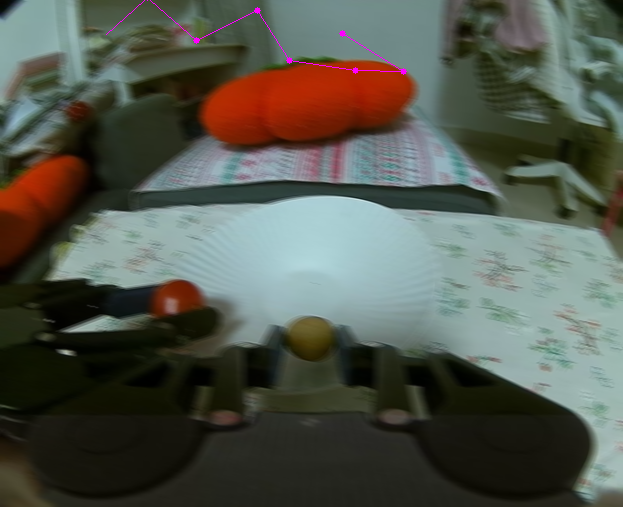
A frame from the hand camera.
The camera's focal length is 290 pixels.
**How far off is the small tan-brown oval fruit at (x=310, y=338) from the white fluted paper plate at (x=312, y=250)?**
about 15.3 centimeters

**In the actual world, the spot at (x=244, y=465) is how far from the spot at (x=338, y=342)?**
about 8.5 centimeters

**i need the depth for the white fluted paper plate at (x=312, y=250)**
about 27.5 centimeters

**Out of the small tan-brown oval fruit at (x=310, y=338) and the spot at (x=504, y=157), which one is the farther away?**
the spot at (x=504, y=157)

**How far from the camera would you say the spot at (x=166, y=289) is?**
about 16.3 centimeters

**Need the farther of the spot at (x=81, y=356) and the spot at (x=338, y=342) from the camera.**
the spot at (x=338, y=342)

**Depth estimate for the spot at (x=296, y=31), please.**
about 137.0 centimeters

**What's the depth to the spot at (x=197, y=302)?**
about 17.0 centimeters

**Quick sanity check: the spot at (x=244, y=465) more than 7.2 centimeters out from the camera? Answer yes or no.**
no

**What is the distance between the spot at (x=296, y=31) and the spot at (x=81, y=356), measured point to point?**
about 196.0 centimeters

